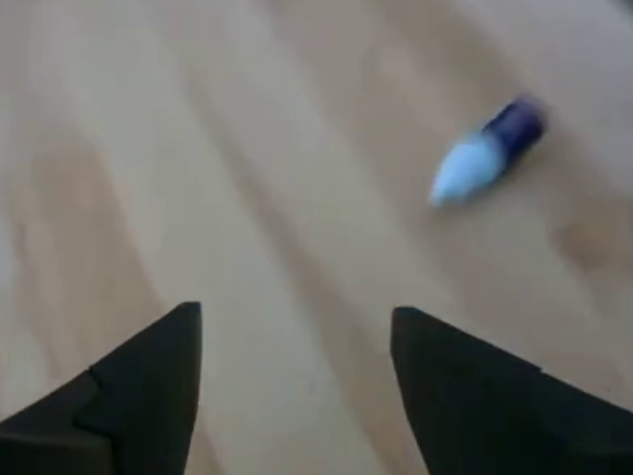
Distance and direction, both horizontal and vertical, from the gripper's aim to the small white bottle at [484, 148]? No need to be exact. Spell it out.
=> Seven centimetres right, two centimetres up.
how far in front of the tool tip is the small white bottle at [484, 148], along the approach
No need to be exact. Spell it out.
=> Eight centimetres.
